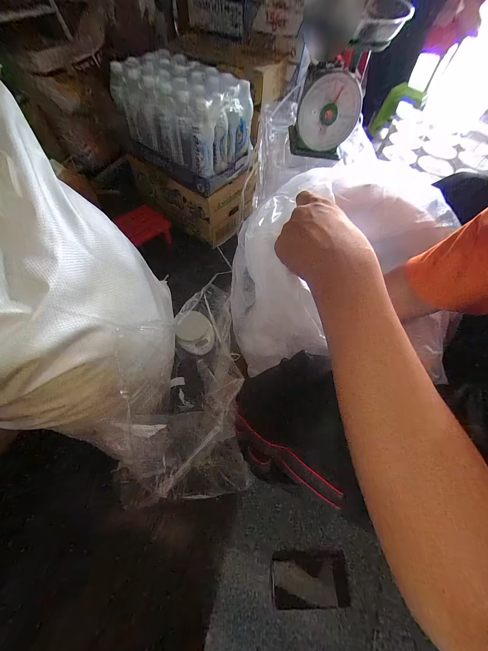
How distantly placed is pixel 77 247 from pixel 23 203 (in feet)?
0.231

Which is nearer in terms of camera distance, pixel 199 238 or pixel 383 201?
pixel 383 201

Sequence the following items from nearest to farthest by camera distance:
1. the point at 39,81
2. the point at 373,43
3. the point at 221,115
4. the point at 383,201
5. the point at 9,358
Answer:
the point at 9,358 < the point at 383,201 < the point at 373,43 < the point at 221,115 < the point at 39,81

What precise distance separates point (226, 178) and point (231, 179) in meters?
0.023

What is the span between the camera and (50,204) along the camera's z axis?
13.26 inches

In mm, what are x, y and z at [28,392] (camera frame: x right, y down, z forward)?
(-260, 80, 290)

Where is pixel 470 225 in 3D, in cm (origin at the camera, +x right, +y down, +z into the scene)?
(24.2, -10.7, 25.7)

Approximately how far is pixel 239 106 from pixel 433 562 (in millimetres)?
962

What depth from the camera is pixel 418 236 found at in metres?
0.401

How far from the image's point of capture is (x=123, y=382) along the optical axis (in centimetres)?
37.7

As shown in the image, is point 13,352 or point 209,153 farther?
point 209,153

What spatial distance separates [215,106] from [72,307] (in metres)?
0.662

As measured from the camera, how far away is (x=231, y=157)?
0.780 m

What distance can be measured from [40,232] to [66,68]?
2.856 ft

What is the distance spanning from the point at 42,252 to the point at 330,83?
0.652 meters

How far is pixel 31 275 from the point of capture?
0.937 feet

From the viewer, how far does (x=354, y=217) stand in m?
0.405

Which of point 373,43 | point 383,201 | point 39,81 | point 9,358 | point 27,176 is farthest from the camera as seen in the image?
point 39,81

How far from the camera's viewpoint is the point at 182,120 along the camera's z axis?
644mm

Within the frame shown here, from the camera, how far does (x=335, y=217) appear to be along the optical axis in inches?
8.69

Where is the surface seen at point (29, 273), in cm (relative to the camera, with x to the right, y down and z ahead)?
(-25.4, -6.2, 28.5)

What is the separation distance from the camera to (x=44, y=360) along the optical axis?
279 mm

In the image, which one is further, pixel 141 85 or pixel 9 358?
pixel 141 85
